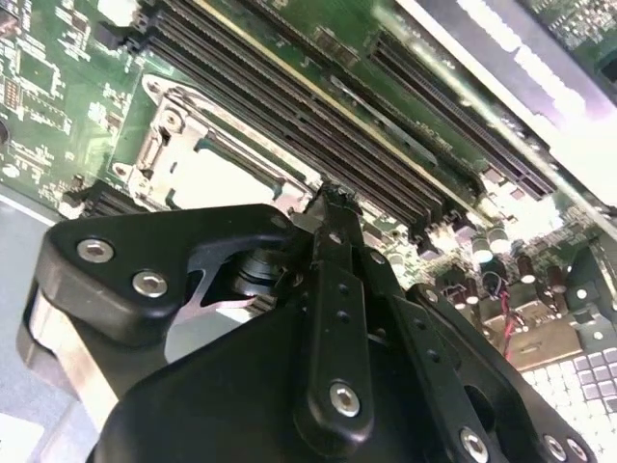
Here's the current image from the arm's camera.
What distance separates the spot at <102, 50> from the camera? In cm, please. Around 14.8 cm.
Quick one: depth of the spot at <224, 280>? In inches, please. Around 4.2 in.
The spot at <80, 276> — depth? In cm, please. Around 6.4 cm.
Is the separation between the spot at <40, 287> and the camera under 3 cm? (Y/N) N.
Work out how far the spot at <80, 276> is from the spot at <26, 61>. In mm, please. Around 144 mm.
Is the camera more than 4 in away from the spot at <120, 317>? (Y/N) N.
